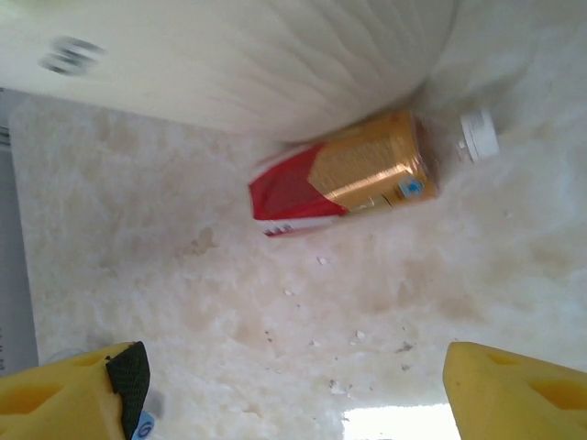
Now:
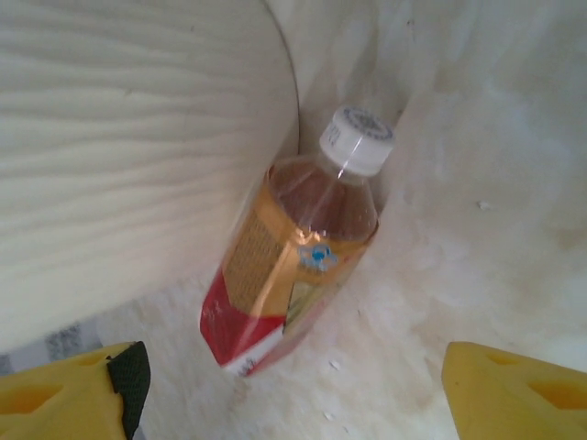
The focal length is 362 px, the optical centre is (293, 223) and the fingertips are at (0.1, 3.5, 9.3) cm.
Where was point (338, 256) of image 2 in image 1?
[422, 195]
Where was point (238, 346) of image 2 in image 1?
[286, 212]
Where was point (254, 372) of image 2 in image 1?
[280, 235]
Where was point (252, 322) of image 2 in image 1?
[320, 201]
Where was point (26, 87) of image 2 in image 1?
out of view
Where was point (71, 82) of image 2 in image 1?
out of view
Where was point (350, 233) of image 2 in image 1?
[437, 185]
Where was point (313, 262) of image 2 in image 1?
[404, 188]
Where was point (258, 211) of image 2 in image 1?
[392, 136]
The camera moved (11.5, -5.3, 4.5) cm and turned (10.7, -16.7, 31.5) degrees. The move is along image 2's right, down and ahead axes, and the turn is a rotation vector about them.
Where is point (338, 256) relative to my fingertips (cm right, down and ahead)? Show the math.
Match in image 1: (422, 195)
Lens distortion: small
With the camera's turn undone = (422, 195) rotated by (-10.7, 16.7, -31.5) degrees = (528, 157)
Disparity in x = 528 - 338 = 190 px
Pixels from centre = 528 - 293 = 235 px
Depth = (focal length * move right - pixels from centre * move ahead) / disparity = (362 * 11.5 - 235 * 4.5) / 190 = (4163 - 1057.5) / 190 = 3105.5 / 190 = 16.3 cm
Right of the camera = (x - centre x) * depth / focal length = (338 - 293) * 16.3 / 362 = 2.0 cm
Down from the camera = (y - centre y) * depth / focal length = (256 - 223) * 16.3 / 362 = 1.5 cm
Offset = (right, down, depth) - fingertips = (2.0, 1.5, 16.3) - (0.1, 3.5, 9.3) = (1.9, -2.0, 7.0) cm
Would the fingertips close on that exact spot? no
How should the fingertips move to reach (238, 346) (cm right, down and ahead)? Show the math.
Match in image 1: (286, 212)
Lens distortion: small
With the camera's turn undone = (286, 212) rotated by (-10.7, 16.7, -31.5) degrees = (403, 254)
Disparity in x = 403 - 238 = 165 px
Pixels from centre = 403 - 293 = 110 px
Depth = (focal length * move right - pixels from centre * move ahead) / disparity = (362 * 11.5 - 110 * 4.5) / 165 = (4163 - 495) / 165 = 3668 / 165 = 22.2 cm
Right of the camera = (x - centre x) * depth / focal length = (238 - 293) * 22.2 / 362 = -3.4 cm
Down from the camera = (y - centre y) * depth / focal length = (346 - 223) * 22.2 / 362 = 7.5 cm
Offset = (right, down, depth) - fingertips = (-3.4, 7.5, 22.2) - (0.1, 3.5, 9.3) = (-3.5, 4.0, 12.9) cm
Would the fingertips close on that exact spot? no
